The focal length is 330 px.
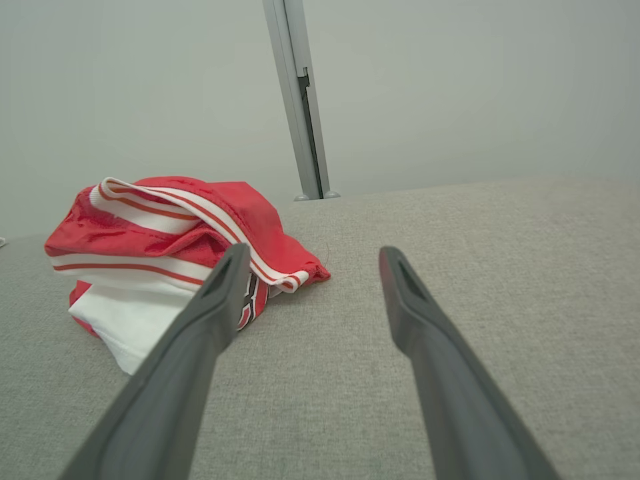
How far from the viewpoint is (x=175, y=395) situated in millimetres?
62

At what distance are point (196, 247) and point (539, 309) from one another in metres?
0.23

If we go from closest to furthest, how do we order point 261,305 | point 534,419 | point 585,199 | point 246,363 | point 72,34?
point 534,419 → point 246,363 → point 261,305 → point 585,199 → point 72,34

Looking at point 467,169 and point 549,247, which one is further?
point 467,169

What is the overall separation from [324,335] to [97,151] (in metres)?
0.78

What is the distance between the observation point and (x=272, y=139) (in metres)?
0.69

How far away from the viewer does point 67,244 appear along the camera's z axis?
0.647 feet

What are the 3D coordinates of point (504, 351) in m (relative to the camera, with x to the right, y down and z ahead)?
(0.113, 0.068, 0.199)

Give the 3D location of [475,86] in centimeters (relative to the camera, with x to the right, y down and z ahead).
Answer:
(28.3, -28.1, 59.0)

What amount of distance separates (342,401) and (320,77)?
1.925 ft

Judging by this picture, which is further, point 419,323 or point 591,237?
point 591,237

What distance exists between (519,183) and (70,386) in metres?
0.48

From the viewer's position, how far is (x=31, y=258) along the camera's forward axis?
0.43m

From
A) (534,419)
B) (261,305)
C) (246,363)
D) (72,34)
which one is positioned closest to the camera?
(534,419)

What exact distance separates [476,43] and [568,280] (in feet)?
1.62

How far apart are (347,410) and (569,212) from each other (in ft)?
0.96

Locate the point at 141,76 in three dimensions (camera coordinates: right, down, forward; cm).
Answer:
(-36.1, -33.2, 64.8)

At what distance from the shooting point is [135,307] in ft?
0.74

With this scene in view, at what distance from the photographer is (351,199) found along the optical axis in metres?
0.43

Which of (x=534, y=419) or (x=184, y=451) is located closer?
(x=184, y=451)

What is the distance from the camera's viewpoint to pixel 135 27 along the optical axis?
0.60 metres

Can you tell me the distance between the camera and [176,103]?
26.34 inches

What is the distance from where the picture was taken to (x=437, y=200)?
0.39 meters
